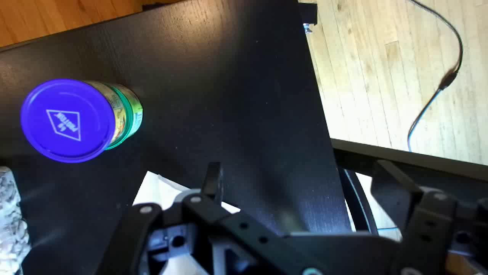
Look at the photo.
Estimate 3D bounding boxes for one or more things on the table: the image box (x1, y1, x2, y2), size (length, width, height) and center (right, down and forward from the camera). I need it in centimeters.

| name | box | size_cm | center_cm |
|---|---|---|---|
| can with blue lid | [21, 79, 143, 163] | [9.3, 8.3, 13.2] | [-18.6, -2.7, 35.2] |

